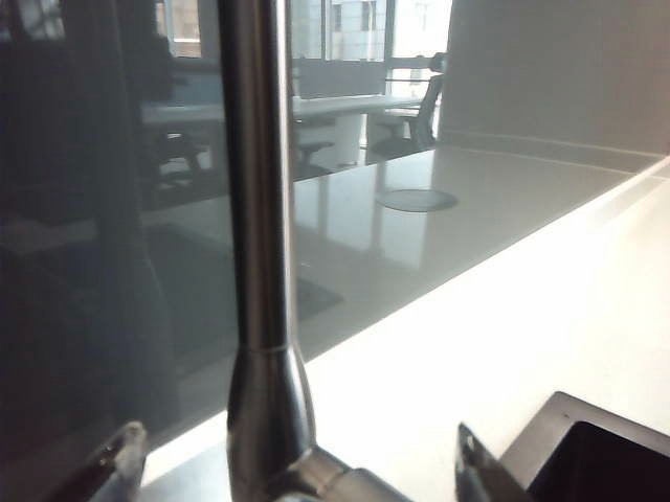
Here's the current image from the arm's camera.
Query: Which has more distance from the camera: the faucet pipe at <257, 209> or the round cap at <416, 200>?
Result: The round cap is further.
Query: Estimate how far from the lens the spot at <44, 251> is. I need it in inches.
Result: Maybe 8.0 inches.
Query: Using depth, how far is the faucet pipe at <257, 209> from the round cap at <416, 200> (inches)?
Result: The distance is about 9.9 inches.
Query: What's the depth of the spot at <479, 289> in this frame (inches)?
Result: About 20.3 inches from the camera.
